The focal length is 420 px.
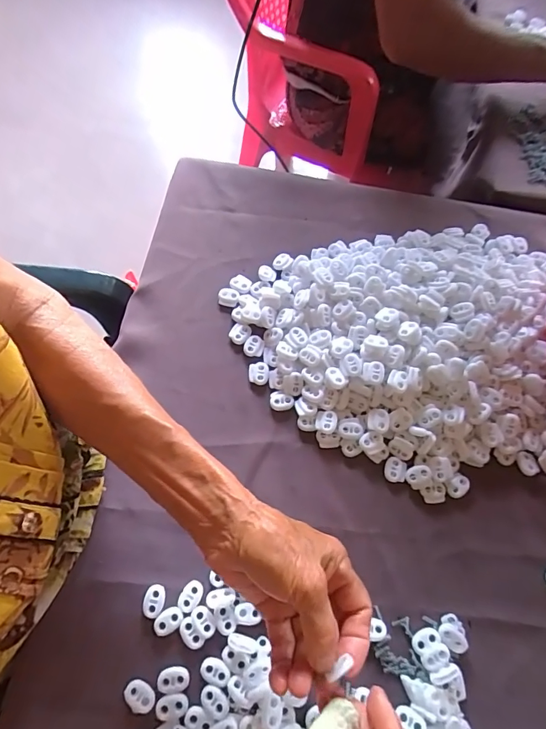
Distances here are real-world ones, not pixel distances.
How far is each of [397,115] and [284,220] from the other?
0.350 metres

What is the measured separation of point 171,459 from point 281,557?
3.71 inches

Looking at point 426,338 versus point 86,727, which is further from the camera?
point 426,338

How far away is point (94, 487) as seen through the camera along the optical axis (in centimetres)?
34.7

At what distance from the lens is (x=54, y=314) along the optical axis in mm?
298

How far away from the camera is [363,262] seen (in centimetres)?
44.0

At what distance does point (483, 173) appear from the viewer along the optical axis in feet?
1.700

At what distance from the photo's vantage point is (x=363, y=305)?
0.410 metres

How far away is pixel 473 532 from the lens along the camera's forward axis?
14.41 inches

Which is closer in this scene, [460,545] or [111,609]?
[111,609]

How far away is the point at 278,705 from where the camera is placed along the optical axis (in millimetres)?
301

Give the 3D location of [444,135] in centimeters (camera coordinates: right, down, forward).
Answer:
(26.9, -36.0, 66.6)

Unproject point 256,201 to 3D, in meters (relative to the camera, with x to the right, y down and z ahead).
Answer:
(-0.019, -0.188, 0.489)

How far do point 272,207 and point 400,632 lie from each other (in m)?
0.432

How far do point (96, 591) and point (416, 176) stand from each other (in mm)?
777

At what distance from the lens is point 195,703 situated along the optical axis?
30.5cm

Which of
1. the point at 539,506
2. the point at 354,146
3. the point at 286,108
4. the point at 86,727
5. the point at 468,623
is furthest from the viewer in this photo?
the point at 286,108

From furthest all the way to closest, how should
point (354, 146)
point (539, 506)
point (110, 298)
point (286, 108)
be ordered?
point (286, 108) → point (354, 146) → point (110, 298) → point (539, 506)

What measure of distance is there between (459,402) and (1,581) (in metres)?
0.378

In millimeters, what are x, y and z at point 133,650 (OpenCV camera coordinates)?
(-104, 213, 317)

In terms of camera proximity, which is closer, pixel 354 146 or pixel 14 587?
pixel 14 587

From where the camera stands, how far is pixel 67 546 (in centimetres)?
32.7

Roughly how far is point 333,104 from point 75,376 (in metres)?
0.625
